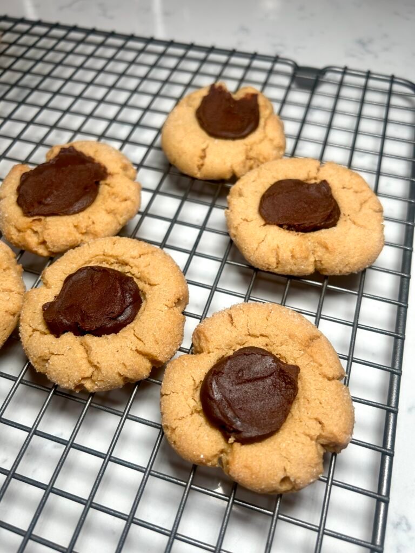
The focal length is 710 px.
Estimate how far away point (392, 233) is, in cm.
30.3
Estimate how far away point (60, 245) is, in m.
0.28
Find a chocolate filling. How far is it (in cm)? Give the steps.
Position in the image: (93, 302)
Opposite edges: (43, 317), (138, 290)
Apparent size = sqrt((138 - 43)^2 + (317 - 290)^2) = 99 px
Actual size ≈ 3.5 cm
Distance = focal length * actual size / apparent size = 710 * 3.5 / 99 = 25.1 cm
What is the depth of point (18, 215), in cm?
28.6
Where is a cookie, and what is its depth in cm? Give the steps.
Position in the image: (255, 398)
Opposite edges: (182, 355), (337, 451)
Apparent size = sqrt((337 - 182)^2 + (451 - 355)^2) = 182 px
Actual size ≈ 6.0 cm
Distance = focal length * actual size / apparent size = 710 * 6.0 / 182 = 23.4 cm
